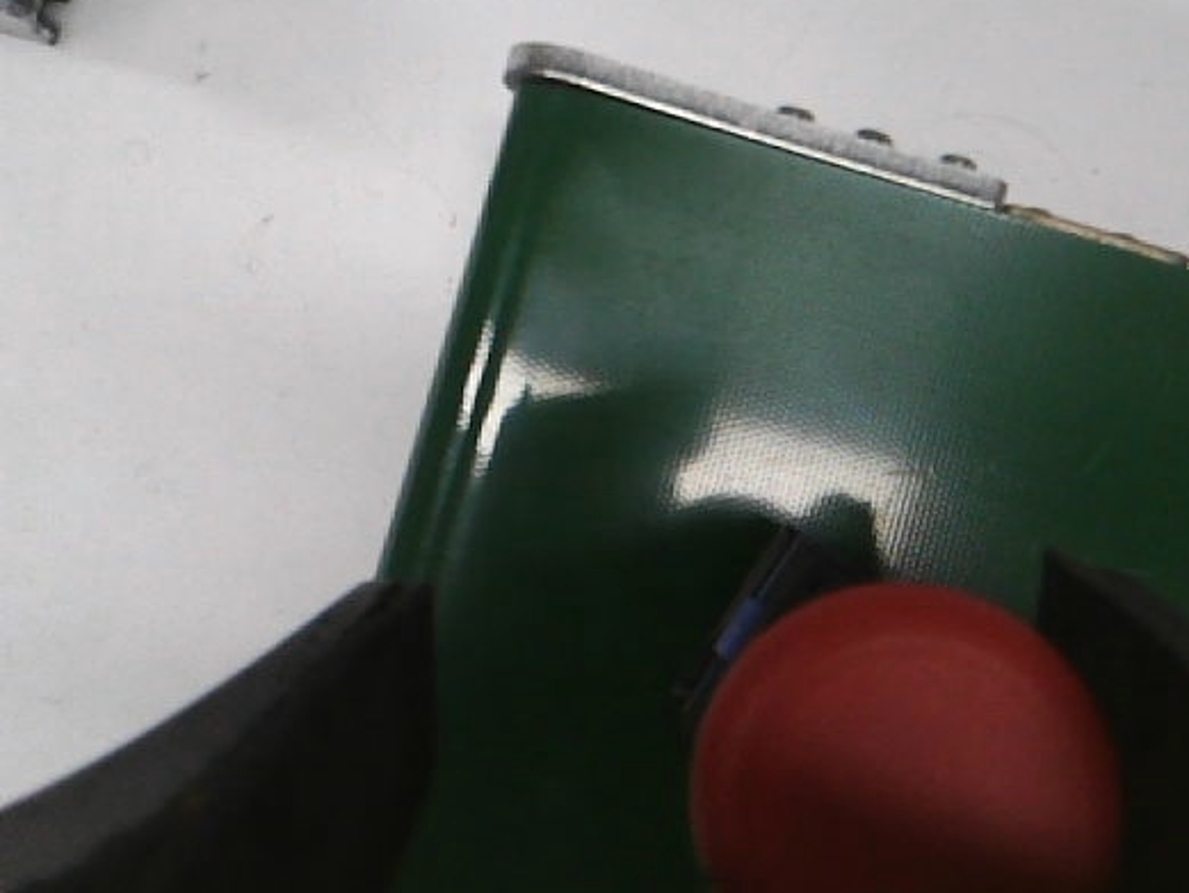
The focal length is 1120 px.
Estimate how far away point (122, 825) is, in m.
0.069
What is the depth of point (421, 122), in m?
0.239
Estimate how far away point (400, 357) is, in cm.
23.7
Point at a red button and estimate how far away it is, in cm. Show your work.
Location: (904, 795)
Edge pixels: (692, 786), (1117, 786)
Size in pixels = 1117 - 692 = 425 px
Physical size ≈ 3.8 cm
Distance from the camera = focal length × physical size / size in pixels = 1120 × 3.8 / 425 = 10.0 cm
